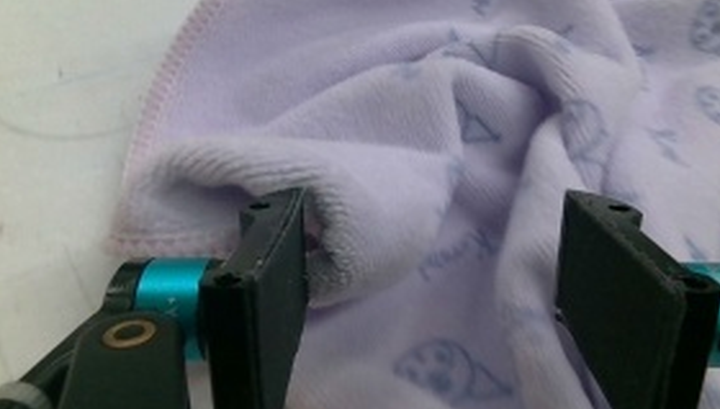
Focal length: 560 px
Operator: Estimate the camera's range to the crumpled lilac printed towel at pixel (605, 91).
(a) 161 millimetres
(b) 83 millimetres
(c) 43 millimetres
Robot: a
Operator: If I'm looking through this camera, how far away is pixel (104, 114)?
(a) 163 millimetres
(b) 1508 millimetres
(c) 342 millimetres
(d) 718 millimetres
Robot: a
Operator: Give me the range from the camera to pixel (407, 3).
(a) 181 millimetres
(b) 385 millimetres
(c) 85 millimetres
Robot: a
Operator: Which one's further back, pixel (127, 55) or pixel (297, 394)?
(a) pixel (127, 55)
(b) pixel (297, 394)
Robot: a
Operator: When you look at this picture and think about how far things are from the camera, which would you say is nearer, pixel (57, 50) or pixel (261, 201)?
(a) pixel (261, 201)
(b) pixel (57, 50)
Robot: a
